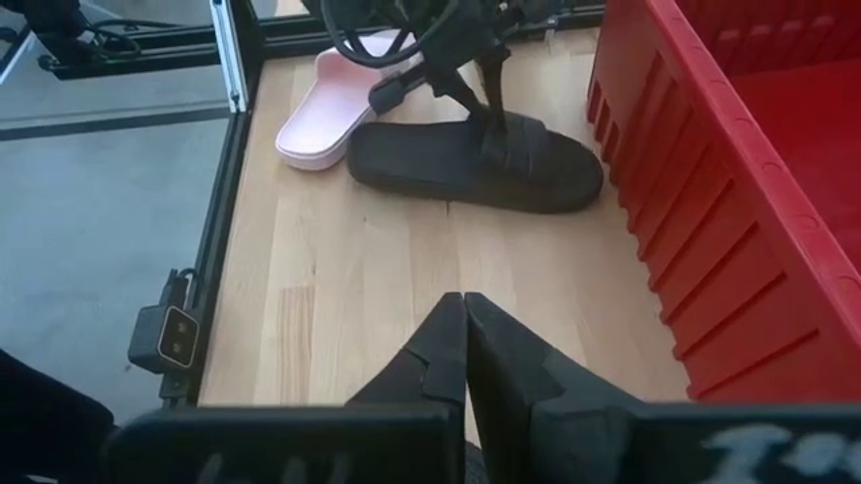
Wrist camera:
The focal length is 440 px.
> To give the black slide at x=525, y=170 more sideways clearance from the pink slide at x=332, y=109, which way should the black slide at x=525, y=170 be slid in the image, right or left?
right
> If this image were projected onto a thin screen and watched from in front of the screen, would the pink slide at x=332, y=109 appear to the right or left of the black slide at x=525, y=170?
left
